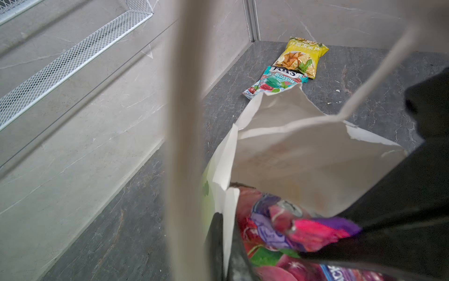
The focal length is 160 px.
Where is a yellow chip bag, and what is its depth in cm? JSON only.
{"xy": [301, 55], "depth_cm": 47.2}
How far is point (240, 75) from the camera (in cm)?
59.0
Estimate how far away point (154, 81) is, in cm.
47.5
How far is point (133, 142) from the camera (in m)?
0.49
